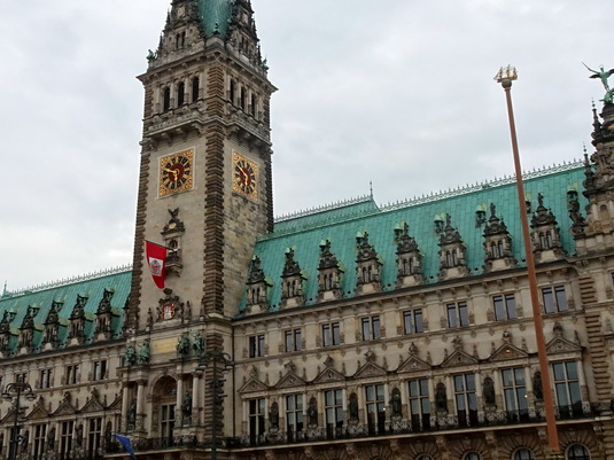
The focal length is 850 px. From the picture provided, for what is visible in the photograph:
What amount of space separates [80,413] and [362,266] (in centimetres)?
3068

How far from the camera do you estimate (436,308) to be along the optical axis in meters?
60.3

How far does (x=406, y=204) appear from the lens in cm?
6997

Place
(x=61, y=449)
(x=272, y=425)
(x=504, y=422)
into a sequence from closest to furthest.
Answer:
(x=504, y=422) → (x=272, y=425) → (x=61, y=449)

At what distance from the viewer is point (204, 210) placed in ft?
233

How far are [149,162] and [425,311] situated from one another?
101 ft

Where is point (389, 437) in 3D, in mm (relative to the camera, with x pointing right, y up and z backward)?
(5575, -14017, -58626)

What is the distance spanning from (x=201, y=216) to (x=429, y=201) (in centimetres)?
1903

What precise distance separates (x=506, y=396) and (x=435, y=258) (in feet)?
38.7

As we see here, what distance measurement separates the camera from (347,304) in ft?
209

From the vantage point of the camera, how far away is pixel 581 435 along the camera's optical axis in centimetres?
5241

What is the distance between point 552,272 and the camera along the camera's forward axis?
2216 inches

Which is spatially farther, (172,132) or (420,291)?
(172,132)

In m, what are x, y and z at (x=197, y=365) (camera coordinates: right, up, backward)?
(-8.44, -10.43, -66.30)

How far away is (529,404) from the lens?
180ft

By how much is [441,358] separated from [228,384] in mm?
18046

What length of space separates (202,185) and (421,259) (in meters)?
20.9

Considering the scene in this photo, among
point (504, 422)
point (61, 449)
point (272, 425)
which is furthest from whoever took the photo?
point (61, 449)

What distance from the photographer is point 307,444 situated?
62.2 metres

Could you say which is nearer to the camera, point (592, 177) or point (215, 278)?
point (592, 177)

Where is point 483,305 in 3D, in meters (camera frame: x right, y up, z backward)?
(12.00, -5.12, -58.41)

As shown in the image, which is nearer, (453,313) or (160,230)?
(453,313)

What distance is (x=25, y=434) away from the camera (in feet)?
263
